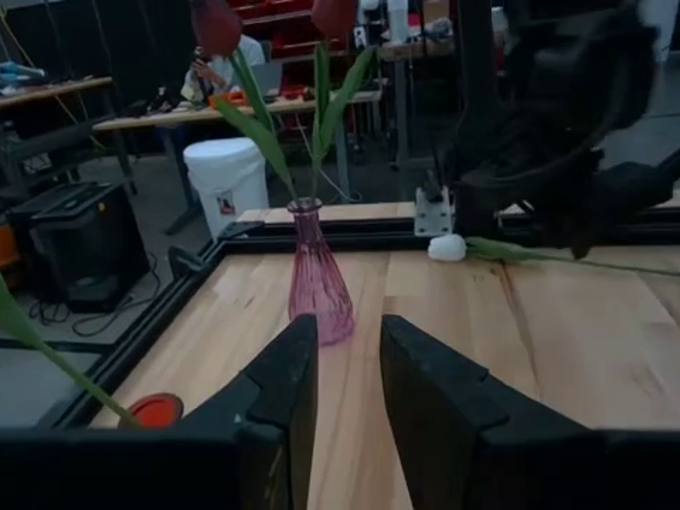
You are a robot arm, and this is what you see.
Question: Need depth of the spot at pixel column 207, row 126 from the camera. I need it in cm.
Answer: 296.8cm

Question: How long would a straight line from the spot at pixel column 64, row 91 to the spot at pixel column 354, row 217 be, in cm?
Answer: 348.1cm

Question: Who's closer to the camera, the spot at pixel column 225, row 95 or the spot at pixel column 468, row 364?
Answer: the spot at pixel column 468, row 364

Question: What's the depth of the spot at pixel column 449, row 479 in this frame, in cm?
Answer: 6.8cm

